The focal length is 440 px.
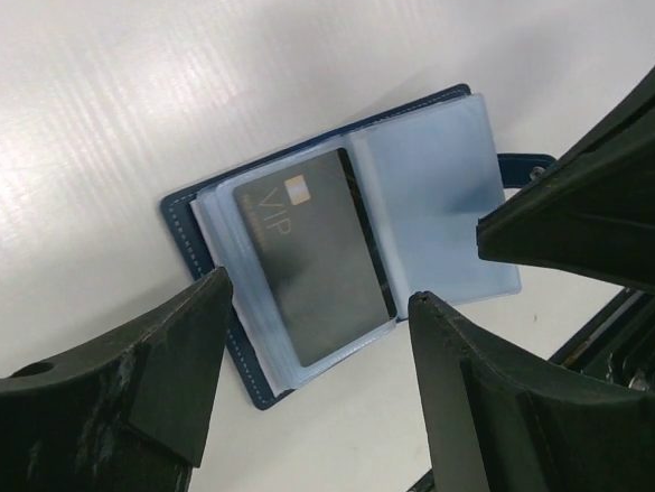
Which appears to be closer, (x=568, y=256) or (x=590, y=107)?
(x=568, y=256)

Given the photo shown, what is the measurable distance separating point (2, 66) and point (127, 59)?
38 millimetres

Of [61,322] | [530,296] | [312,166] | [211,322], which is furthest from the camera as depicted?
[530,296]

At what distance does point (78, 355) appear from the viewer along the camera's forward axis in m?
0.087

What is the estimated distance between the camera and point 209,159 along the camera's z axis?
17.8 centimetres

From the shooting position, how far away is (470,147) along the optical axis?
0.684ft

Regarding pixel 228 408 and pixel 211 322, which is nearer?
pixel 211 322

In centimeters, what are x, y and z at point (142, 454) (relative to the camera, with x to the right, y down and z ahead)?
(-3.8, 4.3, 9.0)

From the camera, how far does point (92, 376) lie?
2.92 inches

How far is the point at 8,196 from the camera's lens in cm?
14.9

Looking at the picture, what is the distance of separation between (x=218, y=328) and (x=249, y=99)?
3.74 inches

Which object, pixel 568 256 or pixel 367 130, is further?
pixel 367 130

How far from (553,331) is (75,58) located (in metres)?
0.308

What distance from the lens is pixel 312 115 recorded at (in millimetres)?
196

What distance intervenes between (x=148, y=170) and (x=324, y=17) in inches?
3.99

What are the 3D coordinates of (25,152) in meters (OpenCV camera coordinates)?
(-0.103, -0.032, 0.150)

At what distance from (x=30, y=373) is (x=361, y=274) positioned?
5.61 inches

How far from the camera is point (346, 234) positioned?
0.197 metres

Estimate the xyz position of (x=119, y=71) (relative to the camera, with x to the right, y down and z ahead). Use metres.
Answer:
(-0.075, -0.063, 0.159)

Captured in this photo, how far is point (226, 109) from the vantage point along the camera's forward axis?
178 millimetres

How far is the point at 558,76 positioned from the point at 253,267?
0.225 m

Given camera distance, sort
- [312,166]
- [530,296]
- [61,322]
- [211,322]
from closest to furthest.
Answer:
[211,322], [61,322], [312,166], [530,296]

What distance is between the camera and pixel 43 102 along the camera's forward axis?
0.494ft
